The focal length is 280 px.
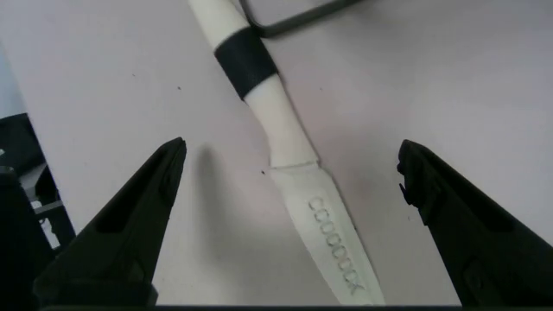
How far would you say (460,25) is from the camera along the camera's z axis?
129 mm

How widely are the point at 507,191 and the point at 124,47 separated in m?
0.196

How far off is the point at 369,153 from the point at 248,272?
84 millimetres

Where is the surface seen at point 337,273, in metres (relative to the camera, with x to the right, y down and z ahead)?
(0.031, 0.059, 0.139)

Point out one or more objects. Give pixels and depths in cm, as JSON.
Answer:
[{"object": "knife", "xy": [285, 148], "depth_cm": 13.2}]

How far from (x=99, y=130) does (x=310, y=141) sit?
0.344 ft

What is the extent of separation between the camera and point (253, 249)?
0.459 ft

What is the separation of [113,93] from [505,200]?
195 mm

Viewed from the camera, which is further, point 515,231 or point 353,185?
point 353,185

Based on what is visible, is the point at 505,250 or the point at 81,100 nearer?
the point at 505,250

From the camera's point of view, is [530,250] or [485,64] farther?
[485,64]

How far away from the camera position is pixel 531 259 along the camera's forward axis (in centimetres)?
6.5

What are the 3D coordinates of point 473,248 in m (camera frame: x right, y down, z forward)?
(0.054, 0.025, 0.075)

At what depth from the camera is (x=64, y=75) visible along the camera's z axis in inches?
5.59

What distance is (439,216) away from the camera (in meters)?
0.091

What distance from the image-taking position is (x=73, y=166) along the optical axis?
0.479ft

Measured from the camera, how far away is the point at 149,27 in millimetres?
137

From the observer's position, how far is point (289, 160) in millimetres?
132
